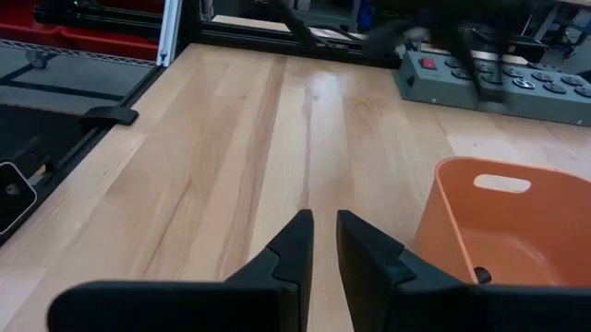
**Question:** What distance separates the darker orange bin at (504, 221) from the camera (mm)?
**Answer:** The depth is 260 millimeters.

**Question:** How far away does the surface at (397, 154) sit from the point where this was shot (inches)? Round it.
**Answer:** It's about 14 inches away.

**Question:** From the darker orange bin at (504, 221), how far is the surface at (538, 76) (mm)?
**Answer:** approx 392 millimeters

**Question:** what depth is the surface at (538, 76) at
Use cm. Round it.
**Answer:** 50 centimeters from the camera.

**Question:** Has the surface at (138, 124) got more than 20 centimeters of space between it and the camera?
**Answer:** yes

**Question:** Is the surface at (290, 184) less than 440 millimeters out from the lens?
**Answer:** yes

